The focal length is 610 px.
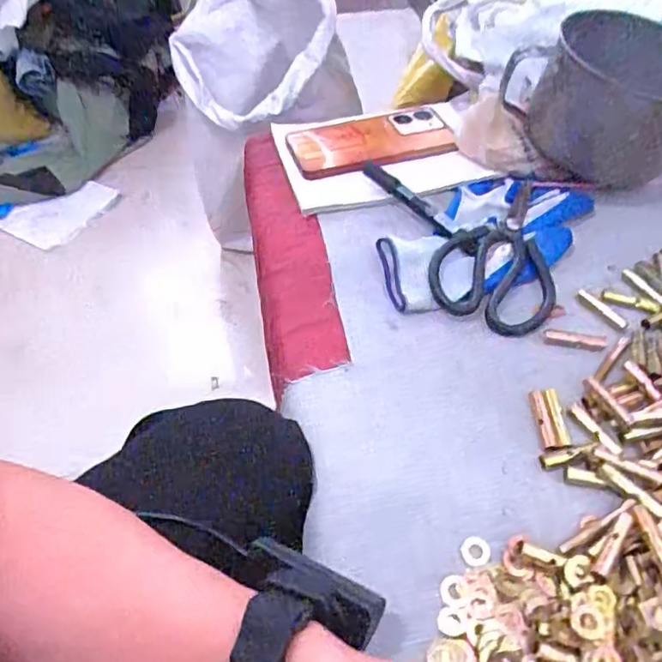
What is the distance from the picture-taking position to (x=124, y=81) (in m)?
1.220

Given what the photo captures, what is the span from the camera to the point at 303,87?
0.894m

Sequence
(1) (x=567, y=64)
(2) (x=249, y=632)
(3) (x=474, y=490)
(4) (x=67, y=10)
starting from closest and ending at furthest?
(2) (x=249, y=632) → (3) (x=474, y=490) → (1) (x=567, y=64) → (4) (x=67, y=10)

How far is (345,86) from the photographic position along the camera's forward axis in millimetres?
920

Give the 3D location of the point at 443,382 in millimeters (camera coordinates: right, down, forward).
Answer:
(79, 36, 430)

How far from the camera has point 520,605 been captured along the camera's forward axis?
1.089 feet

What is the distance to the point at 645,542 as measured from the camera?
0.348 metres

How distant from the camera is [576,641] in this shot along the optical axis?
31.3 cm

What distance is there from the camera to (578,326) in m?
0.456

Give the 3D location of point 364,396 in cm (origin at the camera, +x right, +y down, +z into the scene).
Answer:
(2.3, 4.5, 42.2)

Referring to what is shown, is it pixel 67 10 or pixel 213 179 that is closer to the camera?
pixel 67 10

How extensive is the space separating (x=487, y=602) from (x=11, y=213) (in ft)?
3.773

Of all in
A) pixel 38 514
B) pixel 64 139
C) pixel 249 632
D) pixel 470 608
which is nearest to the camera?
pixel 249 632

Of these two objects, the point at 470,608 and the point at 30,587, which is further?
the point at 470,608

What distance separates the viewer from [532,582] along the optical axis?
13.45 inches

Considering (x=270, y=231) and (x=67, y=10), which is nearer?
(x=270, y=231)

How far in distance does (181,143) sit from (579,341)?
114.7cm

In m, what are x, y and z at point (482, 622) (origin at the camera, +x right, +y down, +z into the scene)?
(0.081, 0.157, 0.327)

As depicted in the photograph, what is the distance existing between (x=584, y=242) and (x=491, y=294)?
0.096 metres

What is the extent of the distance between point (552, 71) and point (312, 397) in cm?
34.5

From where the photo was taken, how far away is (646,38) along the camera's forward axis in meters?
0.485

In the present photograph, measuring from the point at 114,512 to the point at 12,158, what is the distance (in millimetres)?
1088
